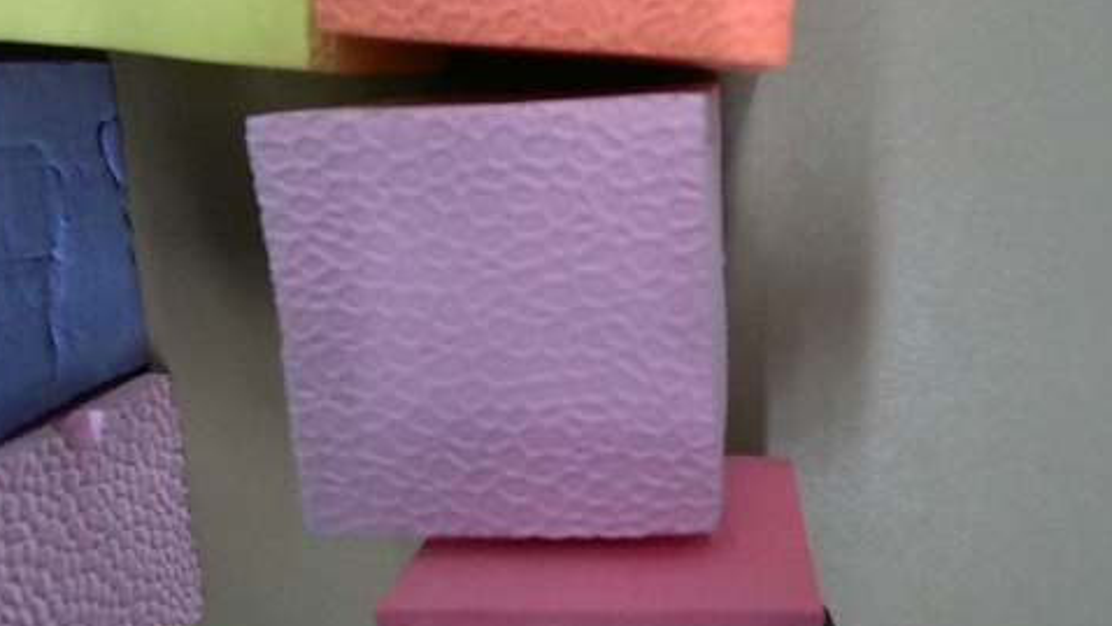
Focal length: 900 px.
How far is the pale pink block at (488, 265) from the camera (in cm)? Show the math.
Real size ≈ 6.0 cm
Opposite edges: (481, 103), (502, 535)
Size in pixels = sqrt((502 - 481)^2 + (535 - 103)^2) = 433 px
Distance = focal length * real size / size in pixels = 900 * 6.0 / 433 = 12.5 cm
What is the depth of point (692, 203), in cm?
11.3
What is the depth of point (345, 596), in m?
0.204
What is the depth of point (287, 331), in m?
0.121
